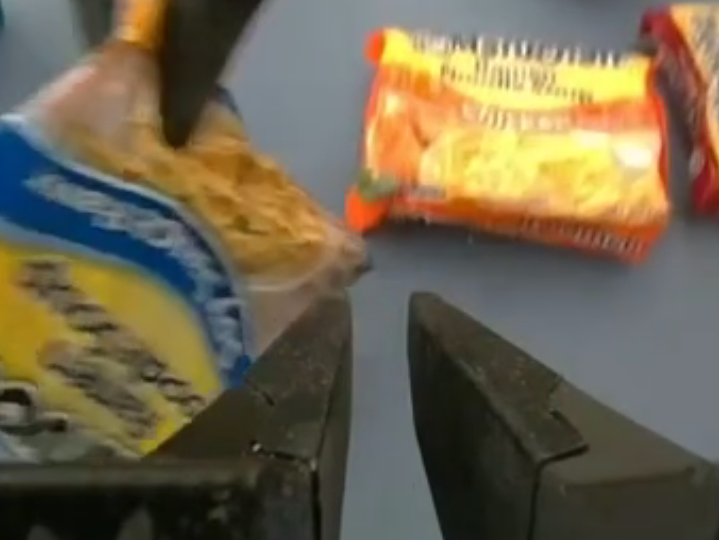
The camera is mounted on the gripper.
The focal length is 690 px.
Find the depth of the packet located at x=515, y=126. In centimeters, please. 28.9
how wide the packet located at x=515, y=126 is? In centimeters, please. 12.2
